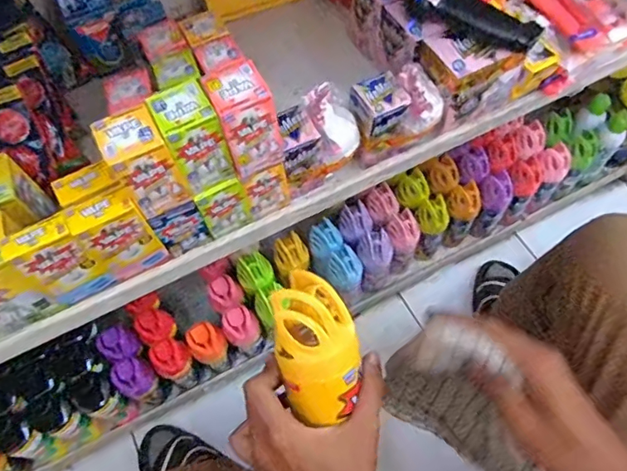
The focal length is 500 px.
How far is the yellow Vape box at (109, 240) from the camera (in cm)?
51.5
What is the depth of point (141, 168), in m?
0.442
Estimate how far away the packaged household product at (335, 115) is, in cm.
55.8
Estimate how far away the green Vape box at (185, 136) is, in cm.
47.7
